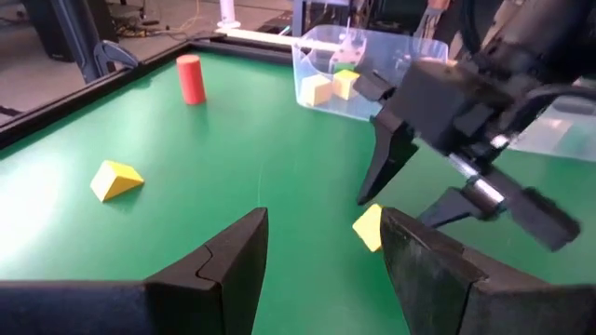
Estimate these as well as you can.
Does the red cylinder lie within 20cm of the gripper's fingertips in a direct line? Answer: no
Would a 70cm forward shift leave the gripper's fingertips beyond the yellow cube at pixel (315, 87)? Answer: yes
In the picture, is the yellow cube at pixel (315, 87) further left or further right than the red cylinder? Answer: right
